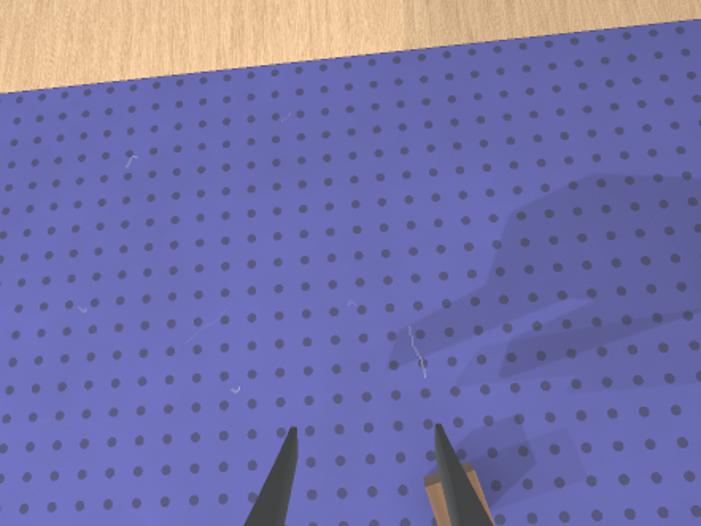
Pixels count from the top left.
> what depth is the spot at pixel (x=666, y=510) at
around 198 mm
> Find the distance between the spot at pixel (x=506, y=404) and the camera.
around 216 mm
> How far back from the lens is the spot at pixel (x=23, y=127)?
around 281 mm
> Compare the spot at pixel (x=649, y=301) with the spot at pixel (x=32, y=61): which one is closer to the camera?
the spot at pixel (x=649, y=301)
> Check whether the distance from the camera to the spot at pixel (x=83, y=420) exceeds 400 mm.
no
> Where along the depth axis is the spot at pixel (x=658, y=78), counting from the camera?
around 244 mm
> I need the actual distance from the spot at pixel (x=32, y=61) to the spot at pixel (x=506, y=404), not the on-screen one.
around 1586 mm
